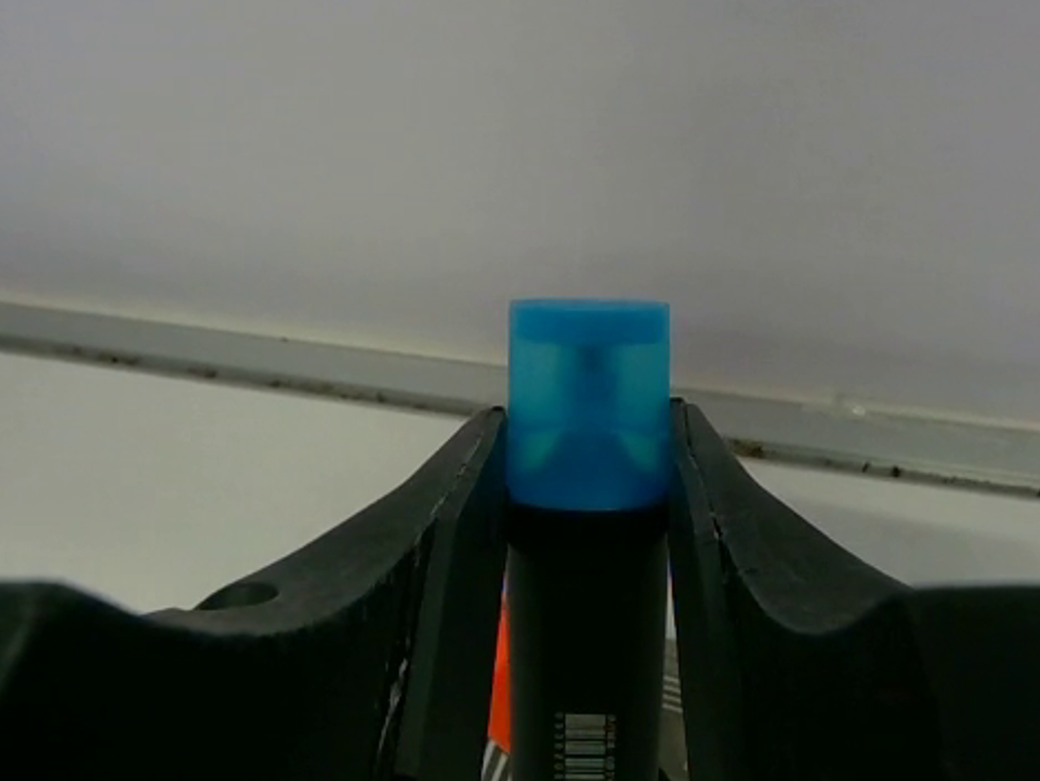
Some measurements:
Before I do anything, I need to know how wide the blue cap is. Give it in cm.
2
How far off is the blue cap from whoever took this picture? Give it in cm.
12
